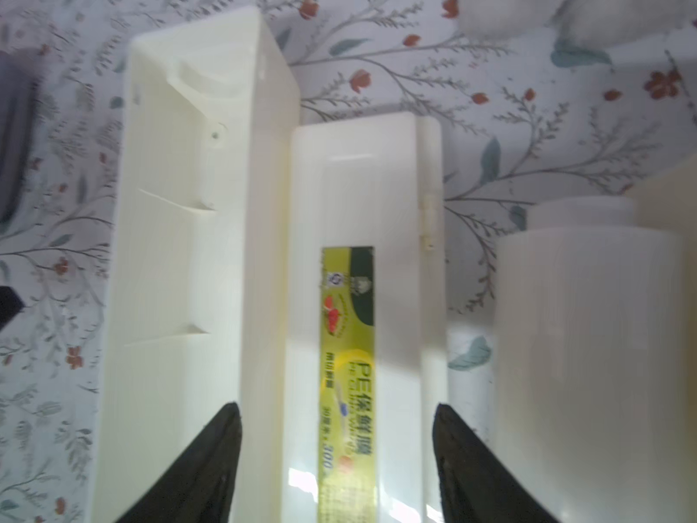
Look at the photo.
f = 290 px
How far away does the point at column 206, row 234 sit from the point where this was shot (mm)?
approx. 221 mm
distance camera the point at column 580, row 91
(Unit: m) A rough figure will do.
approx. 0.18 m
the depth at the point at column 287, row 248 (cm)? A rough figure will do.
approx. 17 cm
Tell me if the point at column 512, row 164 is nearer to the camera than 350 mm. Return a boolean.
true
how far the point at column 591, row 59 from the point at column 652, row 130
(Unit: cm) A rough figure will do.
approx. 5 cm
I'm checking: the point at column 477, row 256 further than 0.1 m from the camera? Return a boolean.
true
